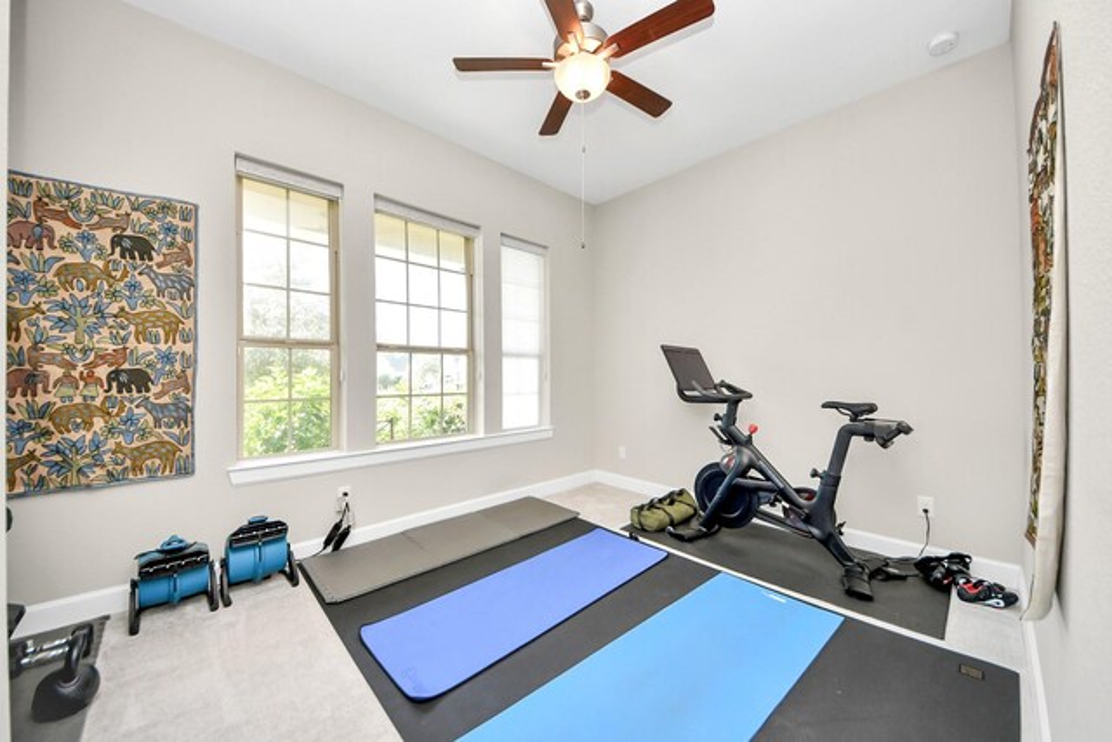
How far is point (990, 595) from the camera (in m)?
2.279
